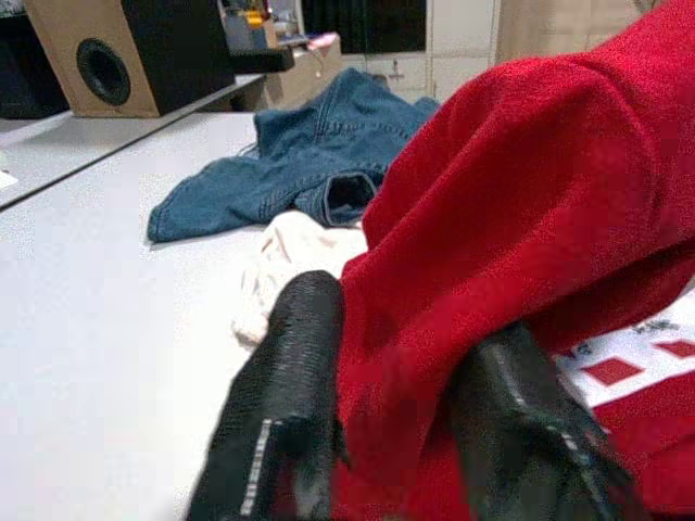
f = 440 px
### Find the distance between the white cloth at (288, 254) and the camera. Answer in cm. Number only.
34.6

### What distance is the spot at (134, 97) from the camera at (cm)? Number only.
79.6

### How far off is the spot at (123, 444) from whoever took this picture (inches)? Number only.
9.8

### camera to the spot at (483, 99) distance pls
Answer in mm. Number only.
84

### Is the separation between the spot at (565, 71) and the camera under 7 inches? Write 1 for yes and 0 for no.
1

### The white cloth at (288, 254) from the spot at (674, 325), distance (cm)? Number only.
24.9

